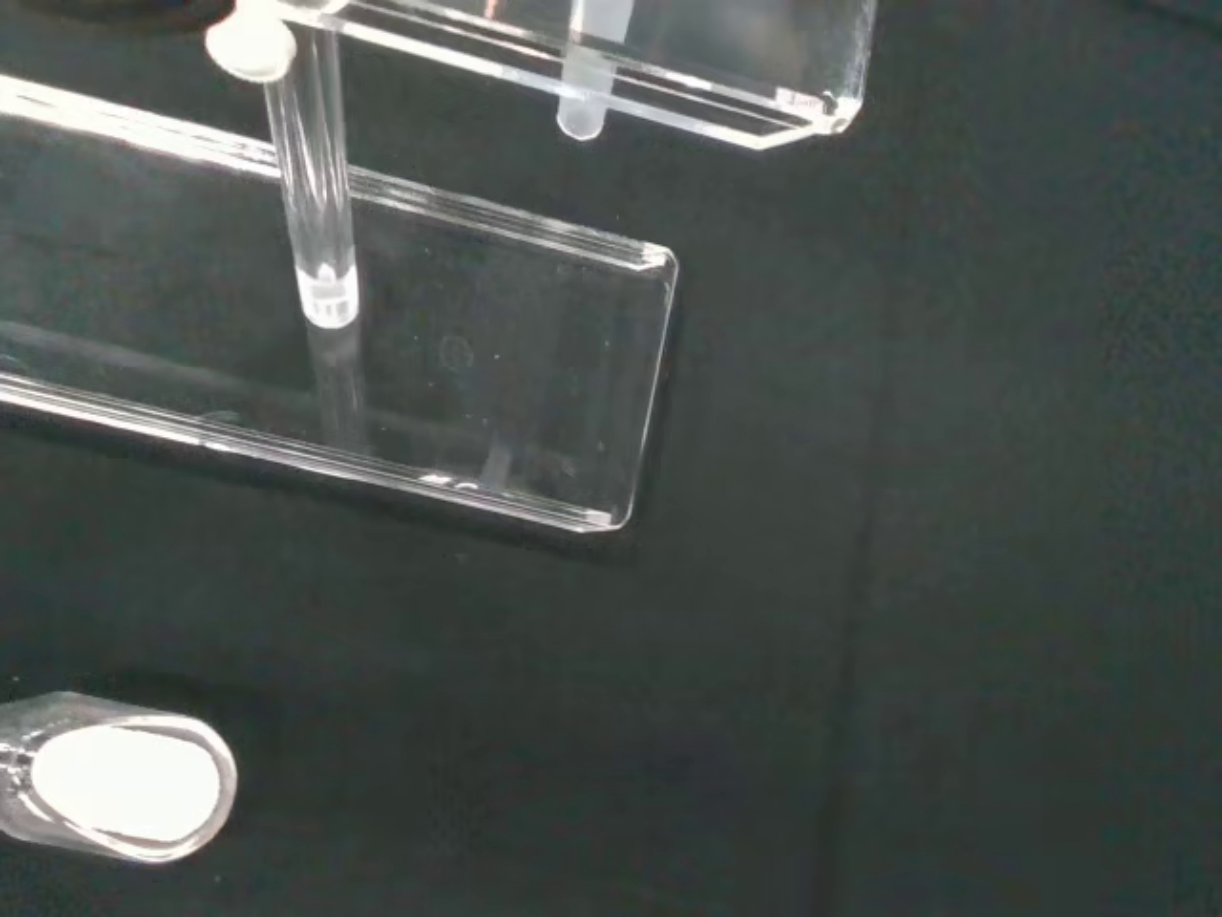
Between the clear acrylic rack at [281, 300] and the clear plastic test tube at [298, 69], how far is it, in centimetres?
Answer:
12.3
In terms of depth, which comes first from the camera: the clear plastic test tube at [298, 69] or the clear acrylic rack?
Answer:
clear plastic test tube
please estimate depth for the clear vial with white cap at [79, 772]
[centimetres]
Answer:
28.0
